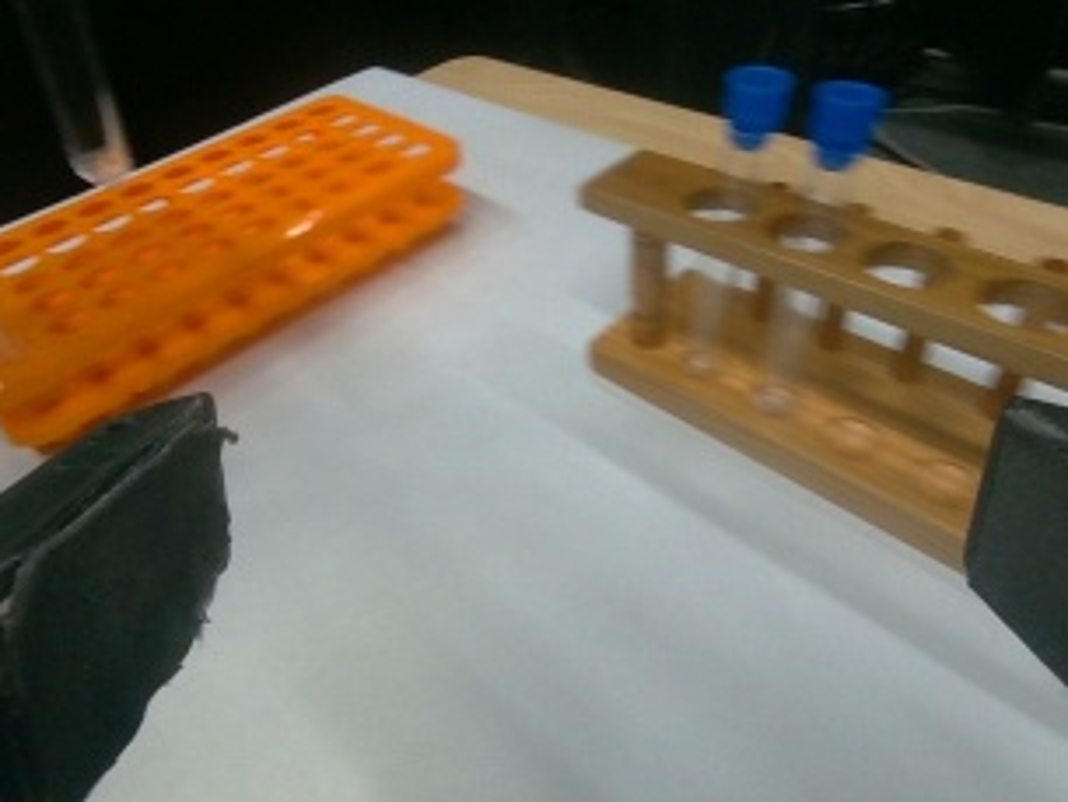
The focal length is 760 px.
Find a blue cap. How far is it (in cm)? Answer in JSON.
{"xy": [845, 99], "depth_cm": 19.6}
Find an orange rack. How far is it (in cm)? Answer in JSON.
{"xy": [159, 267], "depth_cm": 32.8}
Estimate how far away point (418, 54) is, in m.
1.46
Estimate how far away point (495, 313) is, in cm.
35.5
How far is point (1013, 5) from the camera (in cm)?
143.8
